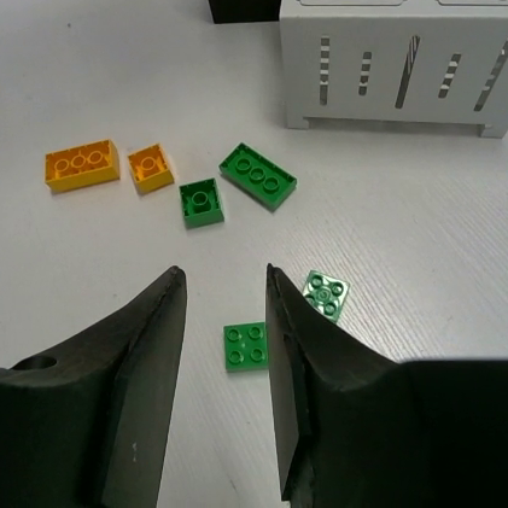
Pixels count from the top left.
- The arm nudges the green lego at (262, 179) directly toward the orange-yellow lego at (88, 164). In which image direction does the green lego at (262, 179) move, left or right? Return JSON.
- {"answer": "left"}
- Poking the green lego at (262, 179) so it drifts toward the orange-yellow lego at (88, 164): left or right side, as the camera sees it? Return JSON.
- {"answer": "right"}
